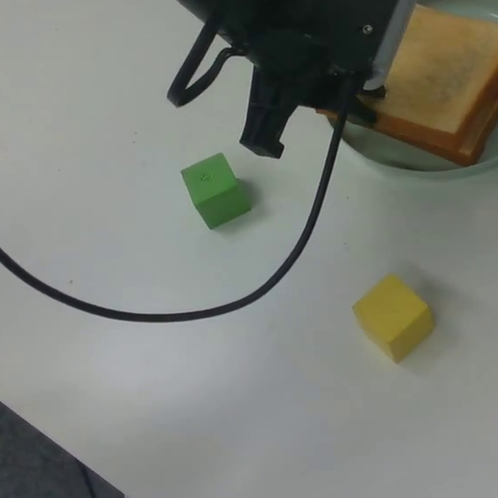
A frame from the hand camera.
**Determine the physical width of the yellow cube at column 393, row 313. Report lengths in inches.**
1.8 inches

